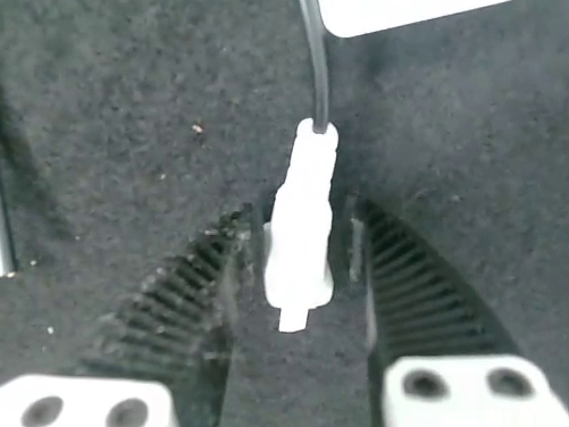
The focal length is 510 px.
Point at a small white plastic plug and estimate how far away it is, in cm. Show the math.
Pixel: (300, 248)
Opposite edges: (266, 224), (331, 226)
Size in pixels = √((331 − 266)² + (226 − 224)²) = 65 px
True size ≈ 1.6 cm
Distance from the camera = focal length × true size / size in pixels = 510 × 1.6 / 65 = 12.6 cm
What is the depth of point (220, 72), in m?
0.11
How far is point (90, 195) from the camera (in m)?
0.12
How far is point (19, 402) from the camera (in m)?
0.07
